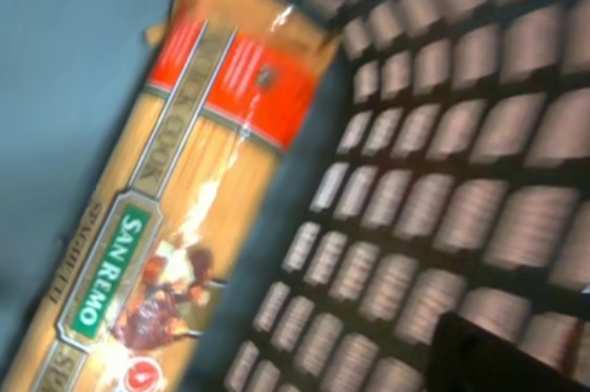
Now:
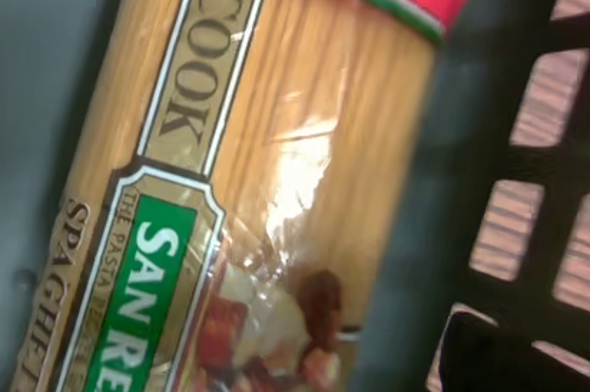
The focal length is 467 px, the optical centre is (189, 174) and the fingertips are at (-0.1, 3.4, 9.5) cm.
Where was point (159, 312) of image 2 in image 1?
[127, 256]
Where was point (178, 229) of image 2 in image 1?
[142, 220]
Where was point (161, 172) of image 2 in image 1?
[138, 194]
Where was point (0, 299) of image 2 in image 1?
[46, 248]
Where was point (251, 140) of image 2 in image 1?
[180, 186]
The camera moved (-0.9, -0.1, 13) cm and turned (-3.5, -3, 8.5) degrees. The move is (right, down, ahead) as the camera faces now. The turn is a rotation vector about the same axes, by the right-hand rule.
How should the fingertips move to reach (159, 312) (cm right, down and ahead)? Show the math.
Match in image 1: (127, 256)
Lens distortion: small
Corrected for the turn = (127, 256) rotated by (3.5, 3, -8.5) degrees = (163, 233)
Shift in y = 233 − 312 = -79 px
Pixels from centre = 233 − 174 = 59 px
Depth = (focal length × move down − pixels from centre × move ahead) / shift = (467 × (-0.1) − 59 × 13) / (-79) = (-46.7 − 767) / (-79) = -813.7 / (-79) = 10.3 cm
Right of the camera = (x − centre x) × depth / focal length = (159 − 189) × 10.3 / 467 = -0.7 cm
Down from the camera = (y − centre y) × depth / focal length = (312 − 174) × 10.3 / 467 = 3.0 cm
From the fingertips = (right, down, depth) − fingertips = (-0.7, 3.0, 10.3) − (-0.1, 3.4, 9.5) = (-0.6, -0.4, 0.8) cm
Between the fingers? maybe
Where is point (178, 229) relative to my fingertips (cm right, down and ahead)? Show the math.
Match in image 1: (142, 220)
Lens distortion: small
Corrected for the turn = (142, 220) rotated by (3.5, 3, -8.5) degrees = (172, 196)
Shift in y = 196 − 229 = -33 px
Pixels from centre = 196 − 174 = 22 px
Depth = (focal length × move down − pixels from centre × move ahead) / shift = (467 × (-0.1) − 22 × 13) / (-33) = (-46.7 − 286) / (-33) = -332.7 / (-33) = 10.1 cm
Right of the camera = (x − centre x) × depth / focal length = (178 − 189) × 10.1 / 467 = -0.2 cm
Down from the camera = (y − centre y) × depth / focal length = (229 − 174) × 10.1 / 467 = 1.2 cm
From the fingertips = (right, down, depth) − fingertips = (-0.2, 1.2, 10.1) − (-0.1, 3.4, 9.5) = (-0.1, -2.2, 0.6) cm
Between the fingers? maybe
